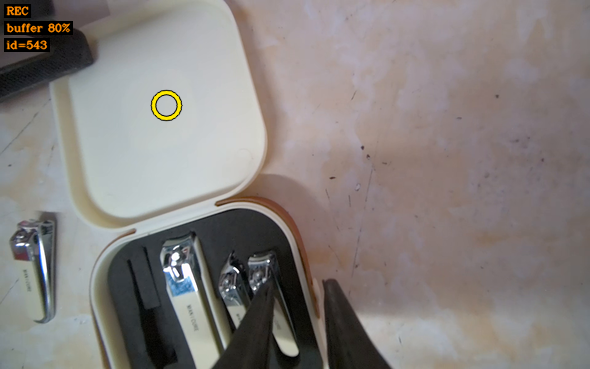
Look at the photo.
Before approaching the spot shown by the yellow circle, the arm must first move 7.3 cm left and 7.2 cm up.
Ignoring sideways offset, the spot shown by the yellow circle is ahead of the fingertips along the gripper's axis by 5.7 cm.
